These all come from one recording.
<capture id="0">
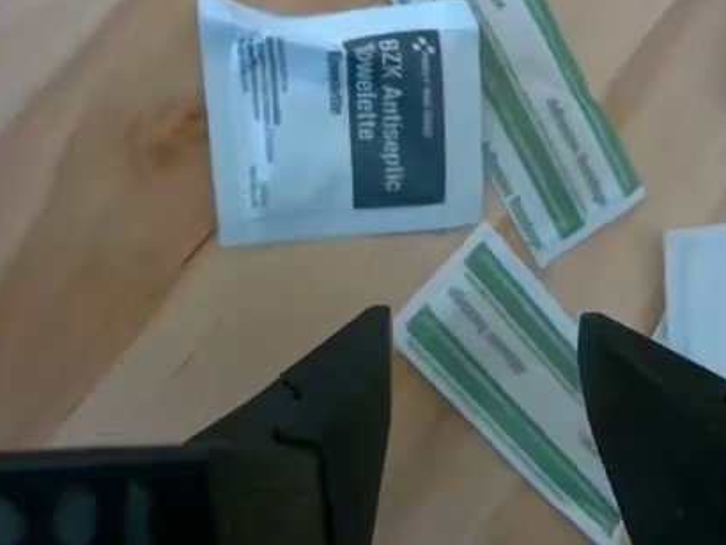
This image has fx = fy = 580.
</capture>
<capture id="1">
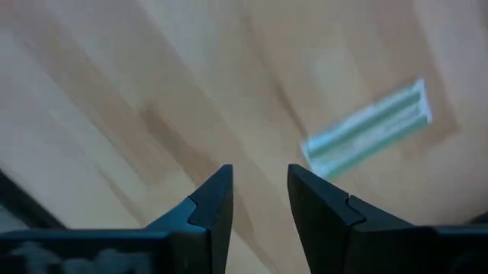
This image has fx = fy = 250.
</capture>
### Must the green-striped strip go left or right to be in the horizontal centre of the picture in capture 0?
left

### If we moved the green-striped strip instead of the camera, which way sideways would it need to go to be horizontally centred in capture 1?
left

